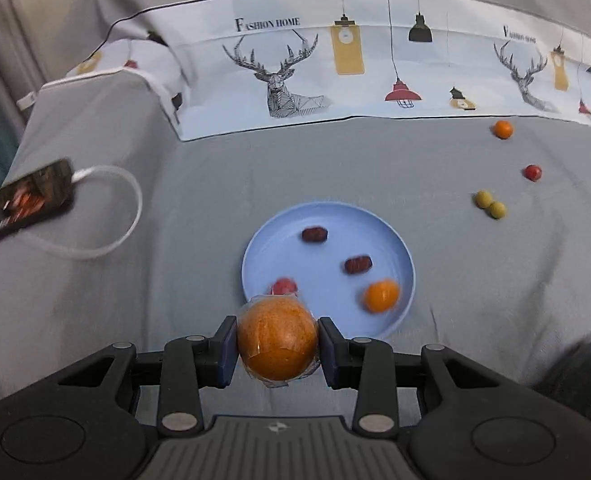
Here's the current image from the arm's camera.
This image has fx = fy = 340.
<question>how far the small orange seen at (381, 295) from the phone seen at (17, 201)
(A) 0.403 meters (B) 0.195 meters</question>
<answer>A</answer>
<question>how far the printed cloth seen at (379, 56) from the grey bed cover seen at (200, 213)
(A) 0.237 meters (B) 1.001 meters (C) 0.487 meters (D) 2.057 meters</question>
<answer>C</answer>
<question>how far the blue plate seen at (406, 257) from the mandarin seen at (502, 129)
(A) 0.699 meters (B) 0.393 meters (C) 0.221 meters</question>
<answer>B</answer>
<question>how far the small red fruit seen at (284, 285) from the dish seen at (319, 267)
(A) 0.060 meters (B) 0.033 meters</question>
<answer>A</answer>
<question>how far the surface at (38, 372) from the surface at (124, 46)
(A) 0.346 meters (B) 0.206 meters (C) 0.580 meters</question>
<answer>C</answer>
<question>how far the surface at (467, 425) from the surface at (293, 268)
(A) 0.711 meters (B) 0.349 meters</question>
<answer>B</answer>
